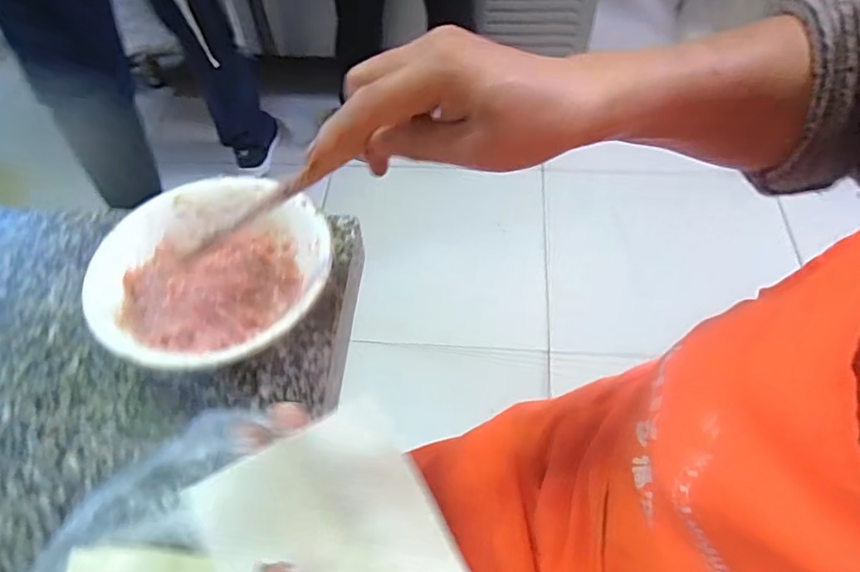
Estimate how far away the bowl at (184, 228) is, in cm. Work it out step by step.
Edge pixels: (85, 272), (330, 272)
Physical size ≈ 15.6 cm
Size in pixels = 330 - 85 = 245 px
Focal length ≈ 530 px
Depth = focal length * physical size / size in pixels = 530 * 15.6 / 245 = 33.7 cm
